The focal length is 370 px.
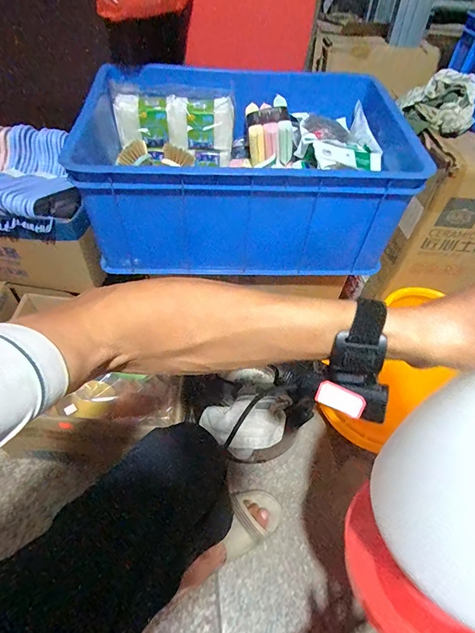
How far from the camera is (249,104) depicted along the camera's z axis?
85.2 centimetres

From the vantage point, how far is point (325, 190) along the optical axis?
61.6 cm

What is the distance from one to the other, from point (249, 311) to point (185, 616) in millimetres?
737

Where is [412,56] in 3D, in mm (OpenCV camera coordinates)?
(433, -641, 910)

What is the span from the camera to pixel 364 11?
3.488 feet

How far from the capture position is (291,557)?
2.447ft

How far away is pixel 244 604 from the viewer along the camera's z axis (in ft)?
2.285

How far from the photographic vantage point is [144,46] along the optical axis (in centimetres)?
74.9

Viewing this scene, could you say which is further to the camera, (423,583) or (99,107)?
(99,107)

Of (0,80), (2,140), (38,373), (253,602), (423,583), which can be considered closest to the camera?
(38,373)

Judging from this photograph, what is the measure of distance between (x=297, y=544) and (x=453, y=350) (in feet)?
2.212

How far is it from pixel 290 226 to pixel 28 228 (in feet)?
1.713

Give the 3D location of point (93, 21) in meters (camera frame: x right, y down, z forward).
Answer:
(-0.414, -0.847, 1.059)

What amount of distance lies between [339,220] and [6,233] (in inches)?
26.32

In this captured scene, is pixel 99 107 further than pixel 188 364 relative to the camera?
Yes

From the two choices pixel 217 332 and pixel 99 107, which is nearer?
pixel 217 332

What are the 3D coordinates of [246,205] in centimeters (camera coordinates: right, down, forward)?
(1.5, -19.2, 63.7)

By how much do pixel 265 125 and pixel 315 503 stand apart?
829mm

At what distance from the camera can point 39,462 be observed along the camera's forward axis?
874 millimetres

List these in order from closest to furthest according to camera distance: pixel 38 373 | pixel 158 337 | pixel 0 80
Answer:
pixel 38 373 < pixel 158 337 < pixel 0 80

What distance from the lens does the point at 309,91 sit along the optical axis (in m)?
0.861

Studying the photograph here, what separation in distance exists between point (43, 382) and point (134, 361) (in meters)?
0.083

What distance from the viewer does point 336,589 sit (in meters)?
0.715
